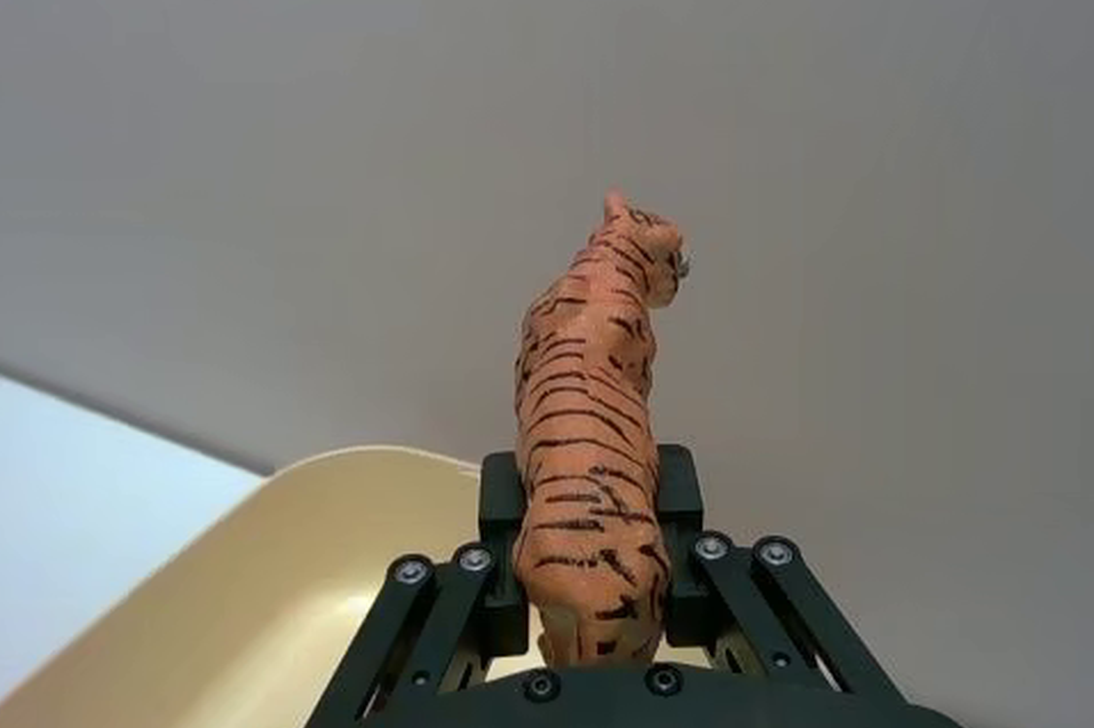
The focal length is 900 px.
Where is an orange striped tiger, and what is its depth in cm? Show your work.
Pixel: (591, 562)
Edges: (519, 424), (649, 432)
Span in the image = √((649 − 519)² + (432 − 424)²) = 130 px
Real span ≈ 2.2 cm
Depth = focal length × real span ÷ span in the image = 900 × 2.2 ÷ 130 = 15.2 cm
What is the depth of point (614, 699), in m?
0.112
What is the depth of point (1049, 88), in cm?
24.8
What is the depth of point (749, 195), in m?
0.303
